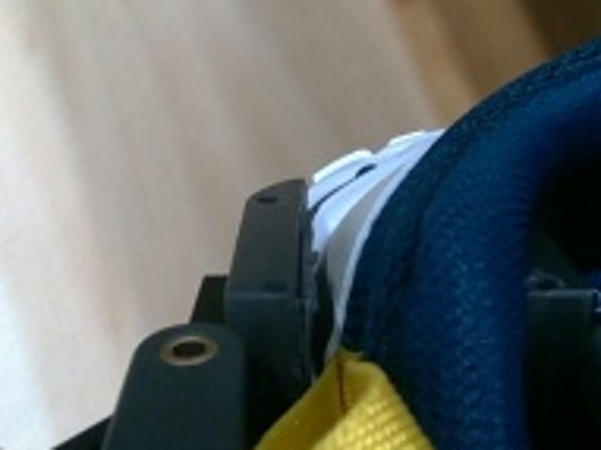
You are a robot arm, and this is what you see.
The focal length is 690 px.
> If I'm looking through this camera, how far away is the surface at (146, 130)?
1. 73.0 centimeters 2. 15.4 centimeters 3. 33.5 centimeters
3
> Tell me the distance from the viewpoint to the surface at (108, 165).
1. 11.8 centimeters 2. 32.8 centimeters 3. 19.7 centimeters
2
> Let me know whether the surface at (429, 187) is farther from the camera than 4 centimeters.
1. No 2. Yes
2
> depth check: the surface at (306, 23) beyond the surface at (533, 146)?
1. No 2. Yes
2
